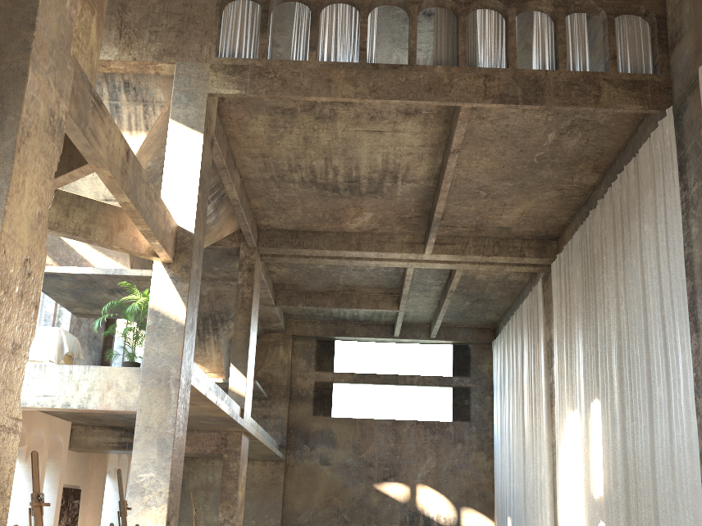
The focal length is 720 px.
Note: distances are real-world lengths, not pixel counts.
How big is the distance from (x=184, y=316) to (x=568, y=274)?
10174 millimetres

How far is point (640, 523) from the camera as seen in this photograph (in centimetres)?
1207

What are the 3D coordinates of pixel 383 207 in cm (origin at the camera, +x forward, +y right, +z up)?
(1821, 81, 136)

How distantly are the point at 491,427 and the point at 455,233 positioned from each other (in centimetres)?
1082

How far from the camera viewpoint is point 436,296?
975 inches

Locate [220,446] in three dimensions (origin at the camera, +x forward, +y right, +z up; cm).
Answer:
(1783, -330, -463)

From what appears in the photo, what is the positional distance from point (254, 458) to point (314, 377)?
13.0 feet

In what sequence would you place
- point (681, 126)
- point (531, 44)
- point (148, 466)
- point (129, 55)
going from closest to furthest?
1. point (148, 466)
2. point (681, 126)
3. point (129, 55)
4. point (531, 44)

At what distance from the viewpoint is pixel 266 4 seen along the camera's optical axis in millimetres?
13419

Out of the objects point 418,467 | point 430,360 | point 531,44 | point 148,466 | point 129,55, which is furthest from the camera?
point 430,360

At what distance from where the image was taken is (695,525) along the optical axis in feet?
33.2

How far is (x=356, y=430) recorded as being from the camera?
2725cm

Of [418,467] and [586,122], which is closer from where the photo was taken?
[586,122]

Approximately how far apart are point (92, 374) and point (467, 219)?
1052cm

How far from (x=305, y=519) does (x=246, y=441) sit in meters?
9.07

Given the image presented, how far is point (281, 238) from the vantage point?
19.8 m

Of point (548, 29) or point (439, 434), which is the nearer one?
point (548, 29)

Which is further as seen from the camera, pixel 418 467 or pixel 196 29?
pixel 418 467

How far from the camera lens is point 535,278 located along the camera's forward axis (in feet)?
71.9

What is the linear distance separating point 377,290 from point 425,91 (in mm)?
12283

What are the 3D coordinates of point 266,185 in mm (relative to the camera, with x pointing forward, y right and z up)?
(17356, -1996, 1797)

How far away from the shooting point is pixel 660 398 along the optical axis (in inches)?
463

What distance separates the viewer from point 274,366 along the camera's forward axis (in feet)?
91.3
